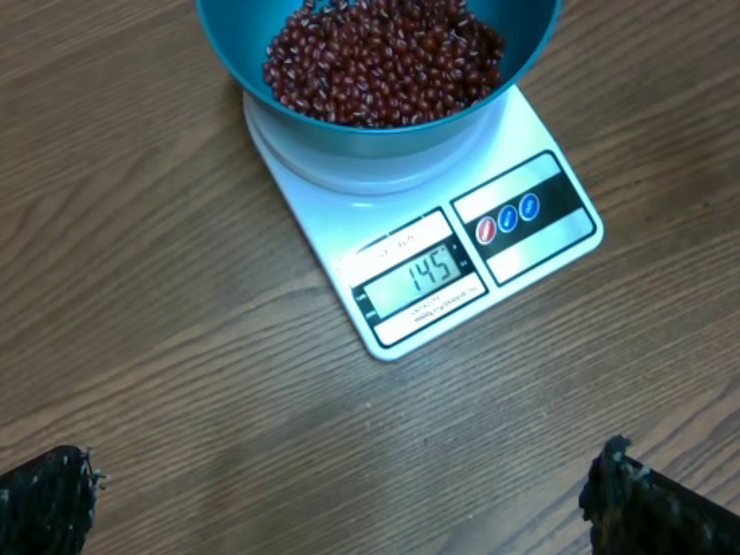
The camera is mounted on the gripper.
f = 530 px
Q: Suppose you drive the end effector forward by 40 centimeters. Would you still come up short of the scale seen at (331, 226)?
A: No.
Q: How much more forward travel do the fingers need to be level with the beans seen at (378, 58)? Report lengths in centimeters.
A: 22.8 centimeters.
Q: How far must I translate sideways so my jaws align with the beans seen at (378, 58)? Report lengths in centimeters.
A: 1.6 centimeters to the right.
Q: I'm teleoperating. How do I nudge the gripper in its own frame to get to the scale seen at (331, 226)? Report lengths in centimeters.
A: 0.9 centimeters to the left, then 2.5 centimeters down, then 21.1 centimeters forward.
